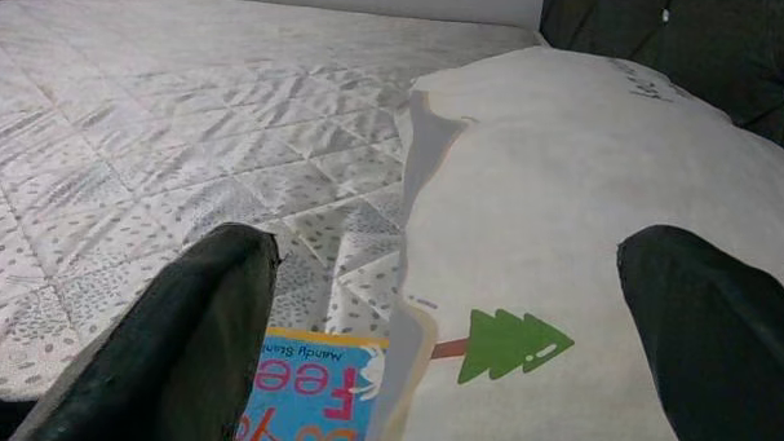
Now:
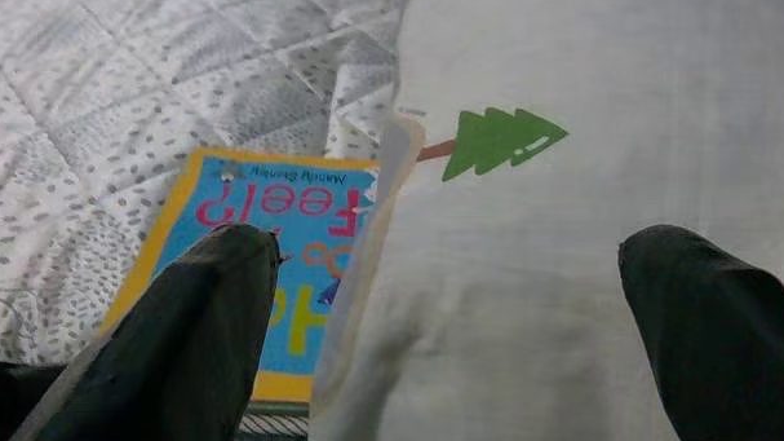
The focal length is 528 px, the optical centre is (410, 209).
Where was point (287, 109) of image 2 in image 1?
[291, 274]
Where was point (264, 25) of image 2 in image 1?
[274, 191]
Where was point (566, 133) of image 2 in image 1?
[572, 343]
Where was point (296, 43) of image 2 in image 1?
[303, 210]
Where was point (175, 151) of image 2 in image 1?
hidden
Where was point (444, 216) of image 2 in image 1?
[460, 420]
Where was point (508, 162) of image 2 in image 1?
[520, 368]
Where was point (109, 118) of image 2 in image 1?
[117, 275]
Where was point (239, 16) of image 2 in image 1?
[252, 181]
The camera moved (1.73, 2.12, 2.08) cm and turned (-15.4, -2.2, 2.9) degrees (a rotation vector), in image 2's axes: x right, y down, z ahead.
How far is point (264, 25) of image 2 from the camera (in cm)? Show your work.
Match in image 1: (274, 191)
Lens distortion: small
Corrected for the turn = (274, 191) rotated by (15.4, 2.2, -2.9) degrees = (285, 52)
Parallax in y = 52 - 25 = 27 px
Pixels from centre = 52 - 209 = -157 px
Depth = (focal length * move down - pixels from centre * move ahead) / parallax = (528 * 2.12 - (-157) * 2.08) / 27 = (1119.36 - (-326.56)) / 27 = 1445.92 / 27 = 53.6 cm
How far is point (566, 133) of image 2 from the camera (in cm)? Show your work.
Match in image 1: (572, 343)
Lens distortion: small
Corrected for the turn = (572, 343) rotated by (15.4, 2.2, -2.9) degrees = (592, 190)
Parallax in y = 190 - 133 = 57 px
Pixels from centre = 190 - 209 = -19 px
Depth = (focal length * move down - pixels from centre * move ahead) / parallax = (528 * 2.12 - (-19) * 2.08) / 57 = (1119.36 - (-39.52)) / 57 = 1158.88 / 57 = 20.3 cm
